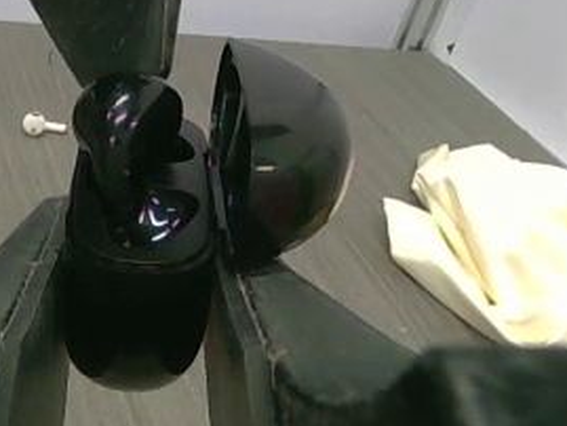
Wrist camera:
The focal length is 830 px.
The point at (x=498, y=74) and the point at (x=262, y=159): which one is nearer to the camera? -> the point at (x=262, y=159)
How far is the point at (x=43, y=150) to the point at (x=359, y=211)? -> approximately 9.0 inches
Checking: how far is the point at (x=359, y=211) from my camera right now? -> approximately 24.1 inches
